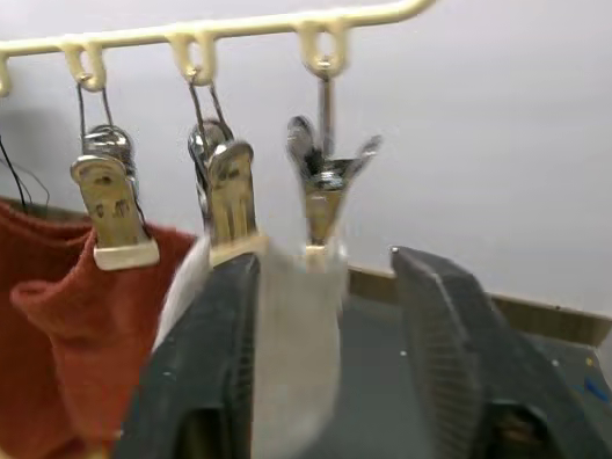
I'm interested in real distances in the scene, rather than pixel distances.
Euclidean point (480, 354)–point (232, 271): 4 centimetres.
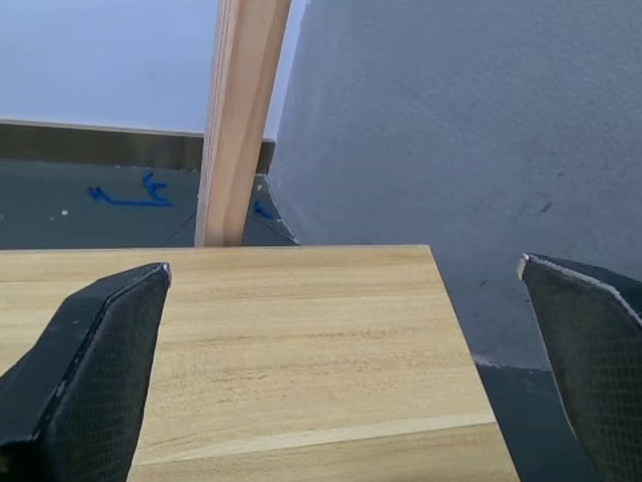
Euclidean the grey wall at pixel (516, 101)–point (264, 85): 39 centimetres.
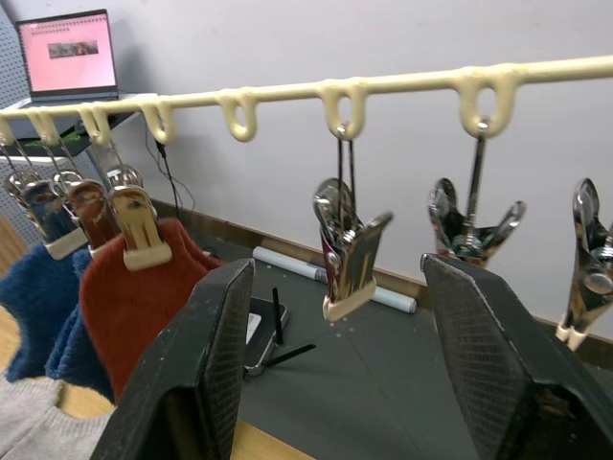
Euclidean point (206, 361)–point (292, 375): 104 centimetres.
